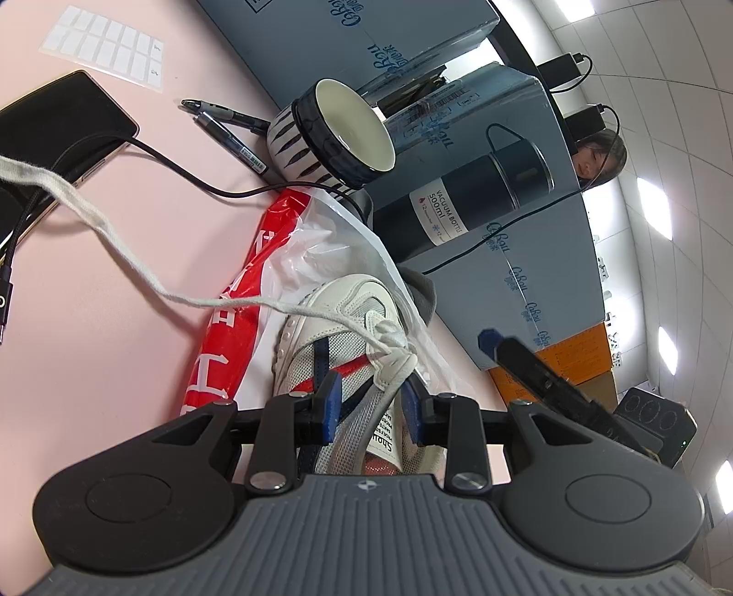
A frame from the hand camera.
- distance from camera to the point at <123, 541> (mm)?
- 34 mm
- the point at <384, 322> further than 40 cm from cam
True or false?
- false
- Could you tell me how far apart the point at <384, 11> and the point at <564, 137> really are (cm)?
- 28.9 cm
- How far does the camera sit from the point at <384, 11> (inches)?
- 11.2 in
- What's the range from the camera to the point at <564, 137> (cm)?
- 38.1 cm
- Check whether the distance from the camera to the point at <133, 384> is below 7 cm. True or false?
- false
